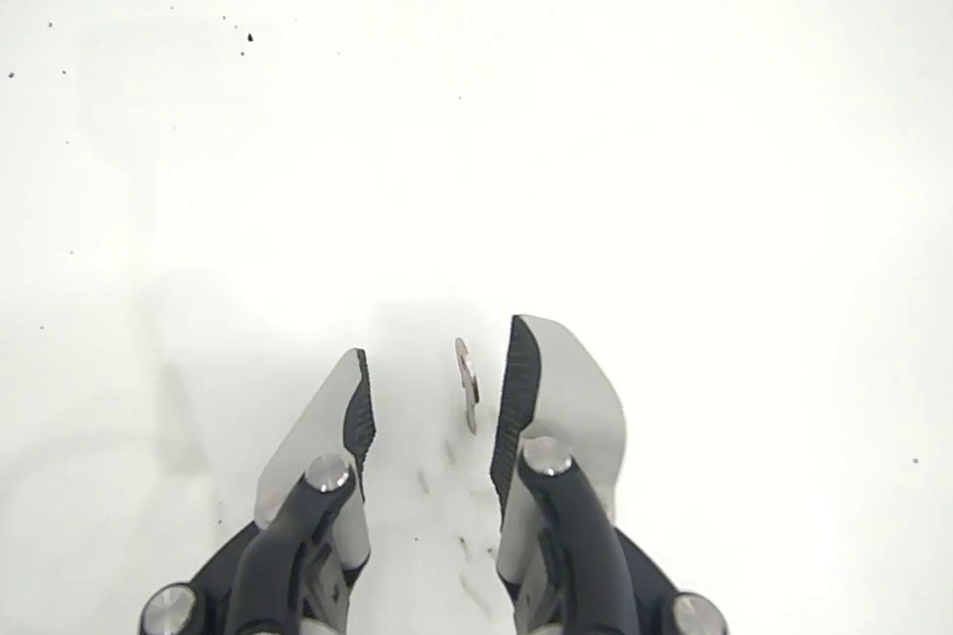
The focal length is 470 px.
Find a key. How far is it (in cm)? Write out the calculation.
Location: (471, 391)
Opposite edges: (462, 339), (476, 432)
Size in the image = √((476 − 462)² + (432 − 339)²) = 94 px
Actual size ≈ 3.0 cm
Distance from the camera = focal length × actual size ÷ size in the image = 470 × 3.0 ÷ 94 = 15.0 cm
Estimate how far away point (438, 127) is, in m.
0.151
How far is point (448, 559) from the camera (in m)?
0.146
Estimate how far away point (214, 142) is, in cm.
14.3
